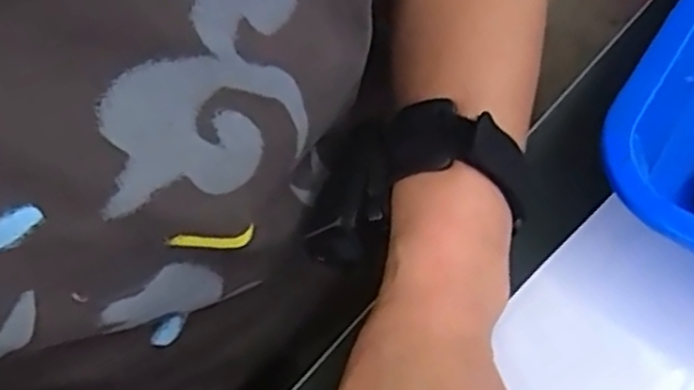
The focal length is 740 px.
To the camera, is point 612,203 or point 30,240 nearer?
point 30,240

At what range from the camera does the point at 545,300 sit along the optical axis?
12.08 inches

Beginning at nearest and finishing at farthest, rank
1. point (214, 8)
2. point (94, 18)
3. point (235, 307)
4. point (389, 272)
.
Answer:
1. point (94, 18)
2. point (214, 8)
3. point (389, 272)
4. point (235, 307)

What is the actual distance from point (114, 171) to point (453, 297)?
0.406ft

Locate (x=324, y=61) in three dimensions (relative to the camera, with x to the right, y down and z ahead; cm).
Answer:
(-0.8, -5.1, 28.5)

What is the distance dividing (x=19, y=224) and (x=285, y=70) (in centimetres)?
10.3

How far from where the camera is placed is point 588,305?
0.305 metres

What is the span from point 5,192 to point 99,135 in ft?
0.111

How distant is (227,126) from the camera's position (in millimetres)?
265

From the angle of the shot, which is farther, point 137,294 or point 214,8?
point 137,294

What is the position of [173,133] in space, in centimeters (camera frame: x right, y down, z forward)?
(-5.9, -2.1, 25.6)

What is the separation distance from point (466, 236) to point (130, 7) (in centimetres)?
13.8

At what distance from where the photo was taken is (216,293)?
339 mm

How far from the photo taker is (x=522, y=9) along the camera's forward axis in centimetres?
32.8

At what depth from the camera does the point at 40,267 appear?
0.266 m

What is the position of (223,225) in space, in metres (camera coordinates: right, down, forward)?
(-0.048, 0.012, 0.295)

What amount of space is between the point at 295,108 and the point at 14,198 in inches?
3.94

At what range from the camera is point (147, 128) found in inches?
9.85

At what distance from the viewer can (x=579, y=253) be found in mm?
314

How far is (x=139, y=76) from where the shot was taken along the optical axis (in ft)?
0.787

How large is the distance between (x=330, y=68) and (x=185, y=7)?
7.1 cm

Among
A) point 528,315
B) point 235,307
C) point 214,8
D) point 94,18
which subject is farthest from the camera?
point 235,307

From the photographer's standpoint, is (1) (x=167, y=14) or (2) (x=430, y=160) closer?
(1) (x=167, y=14)
